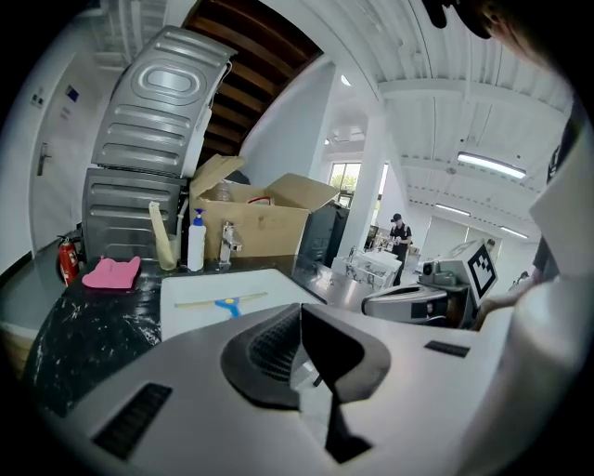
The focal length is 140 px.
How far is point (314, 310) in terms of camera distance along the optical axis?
0.10m

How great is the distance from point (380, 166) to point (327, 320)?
6.240ft

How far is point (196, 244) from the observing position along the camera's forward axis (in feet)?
1.27

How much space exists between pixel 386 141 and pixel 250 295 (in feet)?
7.04

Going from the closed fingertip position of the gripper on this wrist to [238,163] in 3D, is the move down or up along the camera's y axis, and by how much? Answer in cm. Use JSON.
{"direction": "up", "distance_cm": 34.3}

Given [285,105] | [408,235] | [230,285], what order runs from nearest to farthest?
[230,285] → [285,105] → [408,235]

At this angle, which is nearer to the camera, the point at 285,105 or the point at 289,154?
the point at 289,154

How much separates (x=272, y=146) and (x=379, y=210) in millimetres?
5515

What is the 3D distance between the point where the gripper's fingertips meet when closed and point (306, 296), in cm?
38.1

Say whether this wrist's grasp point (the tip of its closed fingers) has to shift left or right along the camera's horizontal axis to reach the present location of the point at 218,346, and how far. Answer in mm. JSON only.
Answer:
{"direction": "left", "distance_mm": 43}

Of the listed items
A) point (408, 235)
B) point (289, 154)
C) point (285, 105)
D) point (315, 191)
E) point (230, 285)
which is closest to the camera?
point (230, 285)

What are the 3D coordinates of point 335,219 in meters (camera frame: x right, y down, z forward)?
(0.488, -0.202, 1.728)

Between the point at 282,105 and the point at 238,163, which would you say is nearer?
the point at 238,163

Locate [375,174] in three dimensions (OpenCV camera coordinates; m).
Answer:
(0.914, -0.716, 1.431)

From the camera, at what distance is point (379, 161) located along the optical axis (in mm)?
1392

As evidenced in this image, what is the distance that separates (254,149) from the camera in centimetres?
172.3

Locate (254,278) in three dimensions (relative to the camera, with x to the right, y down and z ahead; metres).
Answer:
(-0.162, 0.164, 0.515)

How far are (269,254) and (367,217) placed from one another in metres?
1.26

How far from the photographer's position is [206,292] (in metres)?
0.41

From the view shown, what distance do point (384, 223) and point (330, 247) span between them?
480.2 cm

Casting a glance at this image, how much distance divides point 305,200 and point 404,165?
3071 mm

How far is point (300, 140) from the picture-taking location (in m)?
1.10

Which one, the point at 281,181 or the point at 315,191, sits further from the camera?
the point at 281,181

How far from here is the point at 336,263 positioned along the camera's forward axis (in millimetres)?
1190

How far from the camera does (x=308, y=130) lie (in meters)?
1.04

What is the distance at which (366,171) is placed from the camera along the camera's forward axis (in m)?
1.51

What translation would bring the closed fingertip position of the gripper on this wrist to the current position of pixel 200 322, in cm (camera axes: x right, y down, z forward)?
(-27.0, 18.3, 19.3)
